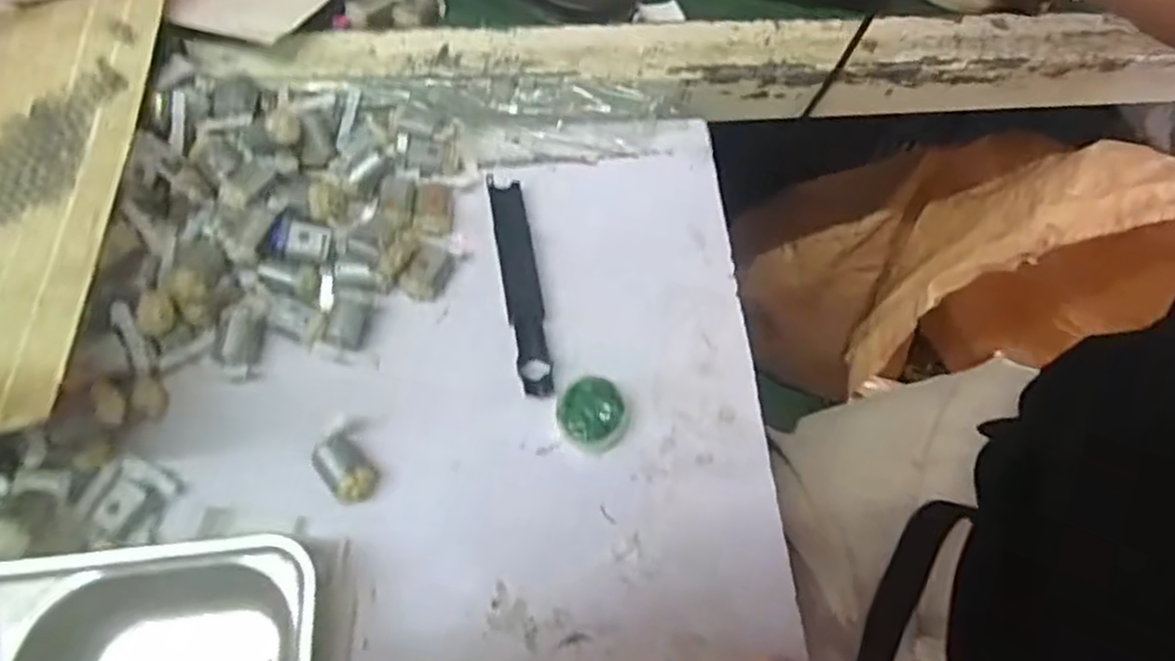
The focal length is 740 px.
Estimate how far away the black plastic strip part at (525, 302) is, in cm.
39.0
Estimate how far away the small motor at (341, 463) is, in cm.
33.7
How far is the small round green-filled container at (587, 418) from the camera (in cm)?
35.7
